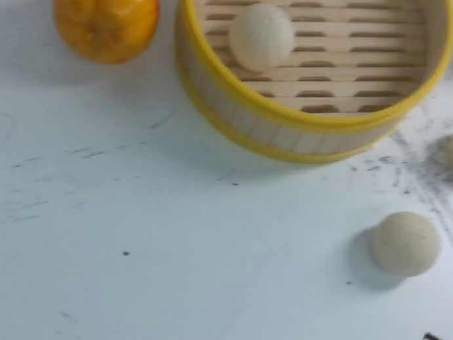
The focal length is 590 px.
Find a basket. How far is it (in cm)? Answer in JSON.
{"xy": [370, 82], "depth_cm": 49.1}
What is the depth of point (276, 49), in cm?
45.4
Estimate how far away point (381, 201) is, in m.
0.494
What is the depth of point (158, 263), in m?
0.449
